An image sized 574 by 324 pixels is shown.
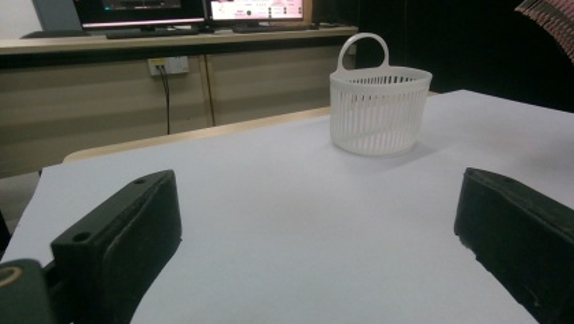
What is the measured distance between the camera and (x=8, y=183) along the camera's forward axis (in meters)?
1.580

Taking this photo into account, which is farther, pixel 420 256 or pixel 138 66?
pixel 138 66

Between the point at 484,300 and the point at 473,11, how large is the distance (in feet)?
3.449

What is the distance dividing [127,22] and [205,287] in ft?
5.702

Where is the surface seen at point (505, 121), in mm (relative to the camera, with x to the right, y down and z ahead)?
(362, -67, 486)

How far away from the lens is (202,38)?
53.67 inches

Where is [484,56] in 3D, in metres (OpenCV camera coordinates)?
(0.632, -0.338, 0.937)

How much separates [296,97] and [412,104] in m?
1.395

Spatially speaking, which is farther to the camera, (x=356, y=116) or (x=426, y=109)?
(x=426, y=109)

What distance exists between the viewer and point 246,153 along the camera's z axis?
402mm

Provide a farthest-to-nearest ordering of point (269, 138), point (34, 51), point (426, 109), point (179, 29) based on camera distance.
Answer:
1. point (179, 29)
2. point (34, 51)
3. point (426, 109)
4. point (269, 138)

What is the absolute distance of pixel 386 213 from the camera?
0.280 m

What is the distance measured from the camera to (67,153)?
4.330ft

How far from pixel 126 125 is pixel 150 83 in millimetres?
231

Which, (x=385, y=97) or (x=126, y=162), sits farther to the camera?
(x=126, y=162)

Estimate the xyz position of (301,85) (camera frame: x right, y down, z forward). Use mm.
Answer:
(85, -441, 1697)

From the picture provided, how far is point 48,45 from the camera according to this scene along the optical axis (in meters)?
1.138

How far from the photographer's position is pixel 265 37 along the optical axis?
1470mm

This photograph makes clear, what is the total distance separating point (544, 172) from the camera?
0.342 m

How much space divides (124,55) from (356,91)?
4.096ft

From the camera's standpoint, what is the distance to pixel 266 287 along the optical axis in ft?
0.683

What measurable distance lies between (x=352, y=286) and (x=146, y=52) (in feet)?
4.545

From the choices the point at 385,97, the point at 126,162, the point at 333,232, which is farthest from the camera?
the point at 126,162
